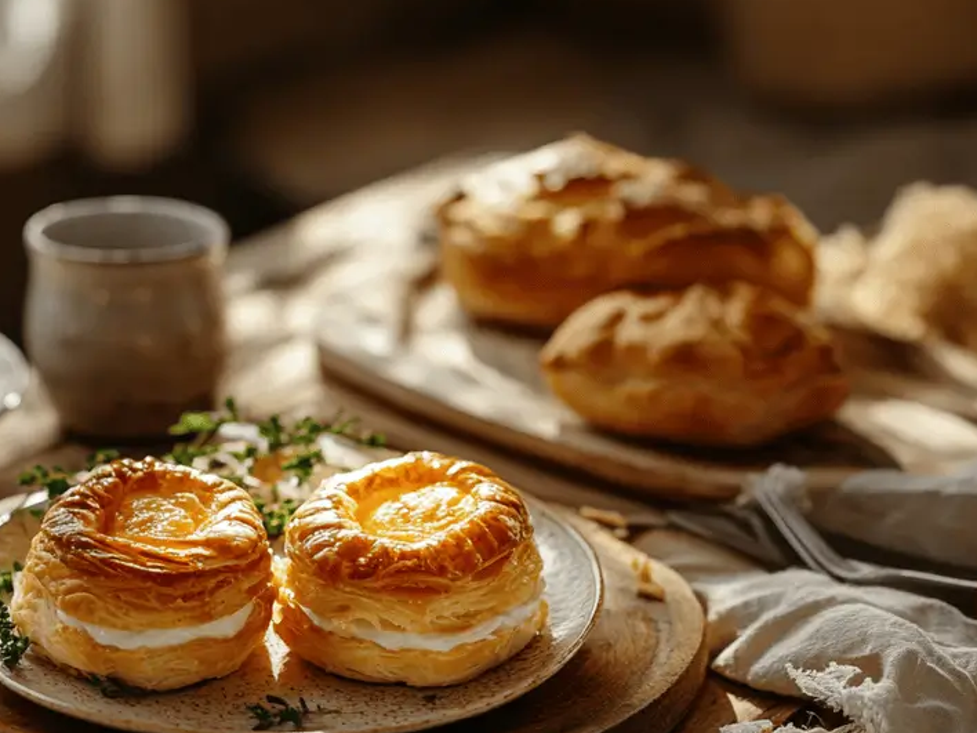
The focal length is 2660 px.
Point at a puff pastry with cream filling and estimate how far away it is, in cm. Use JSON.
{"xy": [410, 572], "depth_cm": 87.5}
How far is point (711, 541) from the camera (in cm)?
106.2
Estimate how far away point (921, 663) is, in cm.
91.4
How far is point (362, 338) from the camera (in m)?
1.21
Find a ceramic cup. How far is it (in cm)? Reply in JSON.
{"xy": [126, 311], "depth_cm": 111.4}
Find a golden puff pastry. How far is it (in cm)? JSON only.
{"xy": [609, 235], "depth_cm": 119.9}
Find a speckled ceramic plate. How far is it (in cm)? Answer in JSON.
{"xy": [279, 666], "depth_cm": 90.6}
